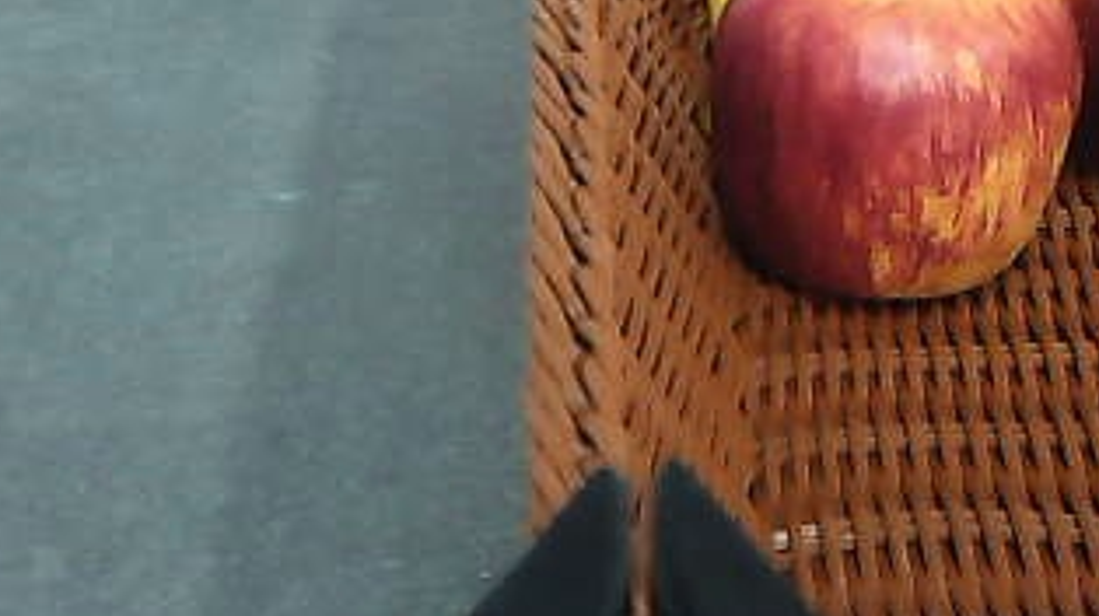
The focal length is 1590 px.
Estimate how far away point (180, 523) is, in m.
0.28
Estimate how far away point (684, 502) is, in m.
0.11
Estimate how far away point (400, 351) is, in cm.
31.9
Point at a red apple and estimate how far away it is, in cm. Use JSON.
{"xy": [901, 57], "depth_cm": 27.8}
